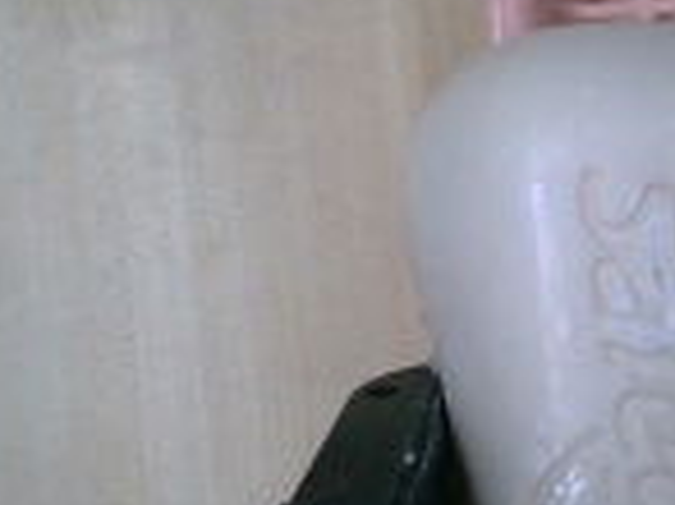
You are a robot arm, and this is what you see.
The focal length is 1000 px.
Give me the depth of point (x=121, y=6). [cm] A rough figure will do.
19
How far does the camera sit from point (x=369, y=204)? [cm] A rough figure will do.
18
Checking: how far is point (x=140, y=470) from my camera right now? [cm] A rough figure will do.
17
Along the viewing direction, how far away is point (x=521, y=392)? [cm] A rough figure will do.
7
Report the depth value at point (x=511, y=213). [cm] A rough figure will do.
7
